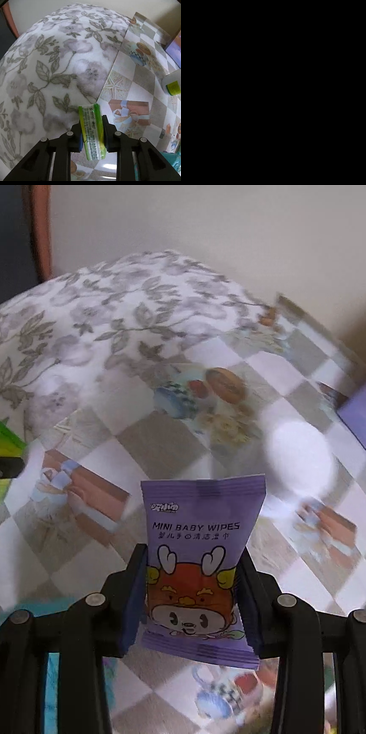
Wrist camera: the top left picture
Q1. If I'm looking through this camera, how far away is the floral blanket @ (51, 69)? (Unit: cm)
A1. About 14.7 centimeters

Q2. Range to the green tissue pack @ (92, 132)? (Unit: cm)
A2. About 8.2 centimeters

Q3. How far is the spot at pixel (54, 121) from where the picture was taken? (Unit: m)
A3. About 0.124 meters

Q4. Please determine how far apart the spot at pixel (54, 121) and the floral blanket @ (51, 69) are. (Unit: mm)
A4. About 94 millimeters

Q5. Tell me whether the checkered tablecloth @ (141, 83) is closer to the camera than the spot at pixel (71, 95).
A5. No

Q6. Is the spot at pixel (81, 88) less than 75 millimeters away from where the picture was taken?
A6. No

